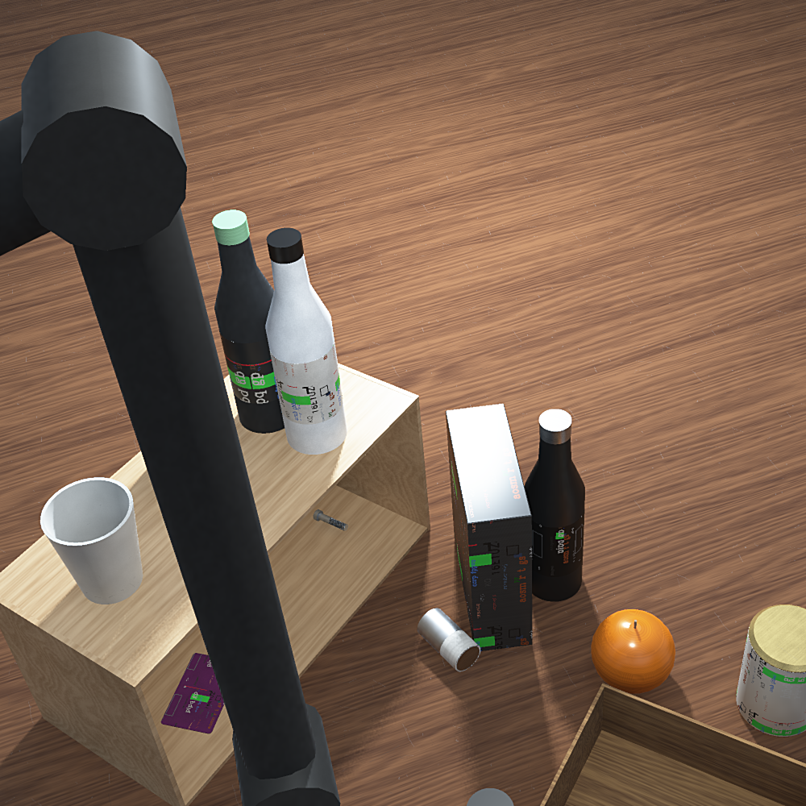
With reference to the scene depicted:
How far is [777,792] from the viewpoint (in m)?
1.058

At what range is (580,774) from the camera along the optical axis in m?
1.102

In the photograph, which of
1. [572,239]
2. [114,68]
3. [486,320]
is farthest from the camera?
[572,239]

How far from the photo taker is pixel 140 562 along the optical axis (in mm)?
1049

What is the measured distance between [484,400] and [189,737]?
0.558 metres

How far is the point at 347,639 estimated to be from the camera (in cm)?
123.9

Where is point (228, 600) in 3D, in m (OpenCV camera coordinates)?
(-0.109, 0.123, 0.752)

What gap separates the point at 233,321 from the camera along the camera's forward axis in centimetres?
109.8

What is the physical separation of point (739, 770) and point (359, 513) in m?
0.498

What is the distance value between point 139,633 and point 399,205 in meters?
0.984

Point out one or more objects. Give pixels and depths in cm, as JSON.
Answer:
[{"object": "box", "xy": [491, 526], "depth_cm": 109.2}, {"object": "bolt", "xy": [329, 520], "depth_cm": 134.5}]

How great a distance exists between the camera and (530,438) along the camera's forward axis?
1440mm

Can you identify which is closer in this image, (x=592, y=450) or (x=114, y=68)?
(x=114, y=68)

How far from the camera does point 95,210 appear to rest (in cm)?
54.4

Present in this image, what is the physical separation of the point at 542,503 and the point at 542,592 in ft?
0.431

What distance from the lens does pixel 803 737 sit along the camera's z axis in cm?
111.6

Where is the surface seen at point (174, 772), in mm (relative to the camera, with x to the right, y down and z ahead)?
(-215, 348, 1133)

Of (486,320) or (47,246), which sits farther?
(47,246)
